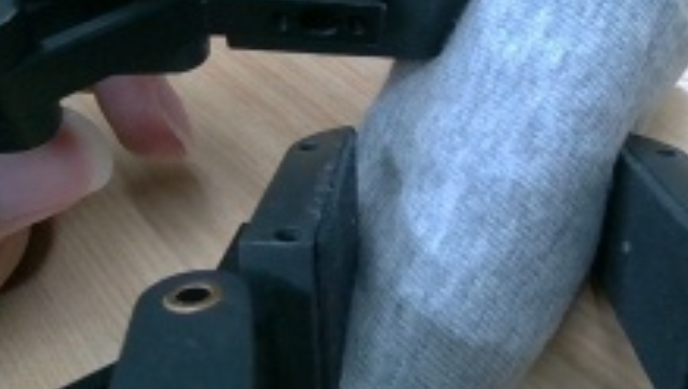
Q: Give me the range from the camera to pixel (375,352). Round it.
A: 3 inches
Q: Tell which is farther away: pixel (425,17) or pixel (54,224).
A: pixel (54,224)
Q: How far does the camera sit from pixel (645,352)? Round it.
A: 3 inches
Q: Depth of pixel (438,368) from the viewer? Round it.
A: 3 inches
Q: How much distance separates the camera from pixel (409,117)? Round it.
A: 3 inches
